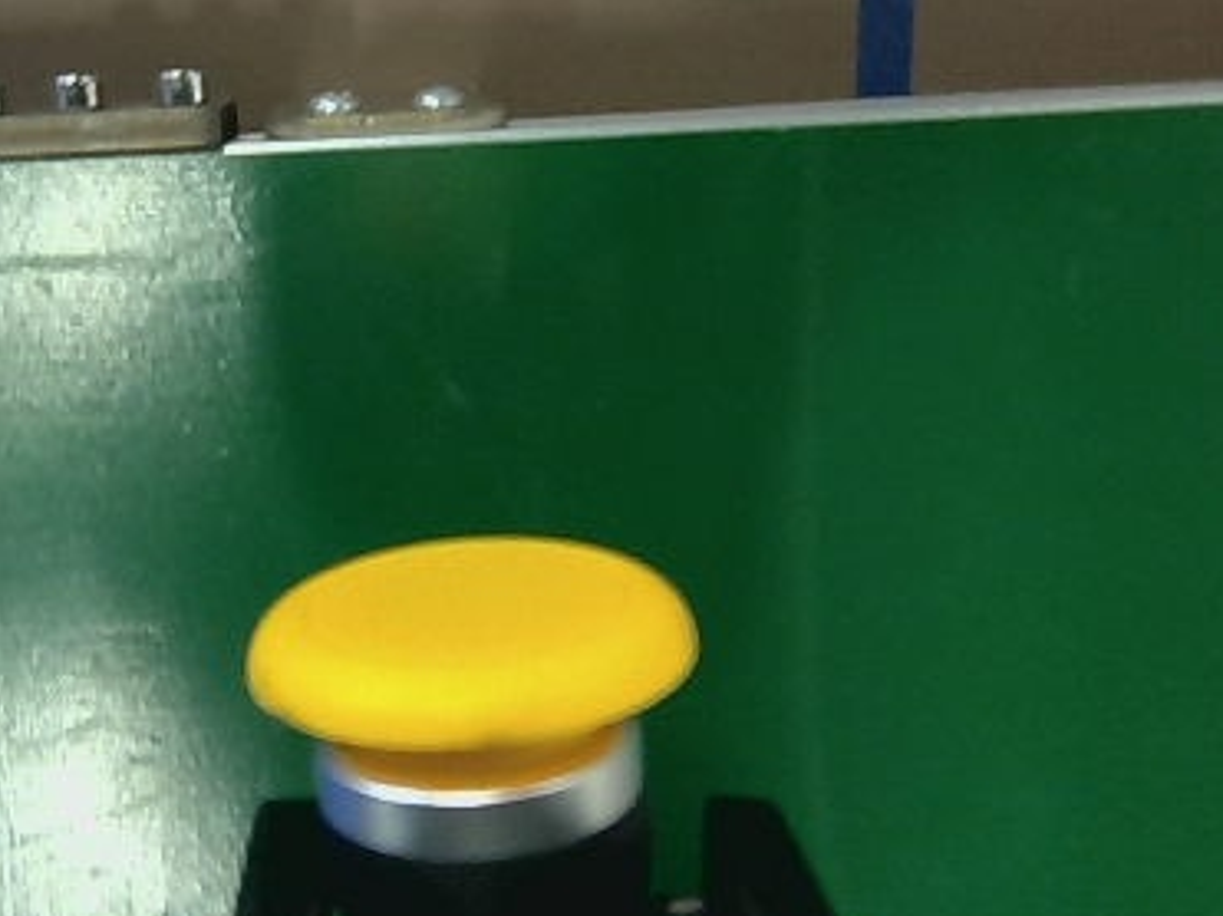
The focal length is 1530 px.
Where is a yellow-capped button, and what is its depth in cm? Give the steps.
Pixel: (489, 647)
Endpoints: (254, 695), (689, 619)
Apparent span = √((689 − 254)² + (695 − 619)²) = 442 px
Real span ≈ 4.3 cm
Distance = focal length × real span ÷ apparent span = 1530 × 4.3 ÷ 442 = 14.9 cm
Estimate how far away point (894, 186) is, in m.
0.214
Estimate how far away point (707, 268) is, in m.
0.217
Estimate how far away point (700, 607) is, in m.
0.228
